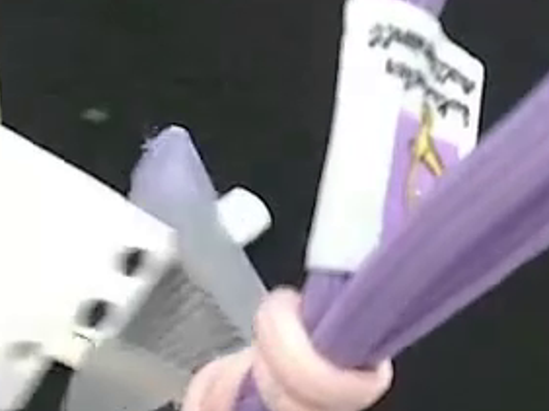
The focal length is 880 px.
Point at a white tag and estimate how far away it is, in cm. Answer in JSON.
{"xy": [405, 119], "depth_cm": 10.5}
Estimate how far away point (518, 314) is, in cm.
46.7
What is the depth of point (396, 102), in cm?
10.5
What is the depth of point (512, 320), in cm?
46.3
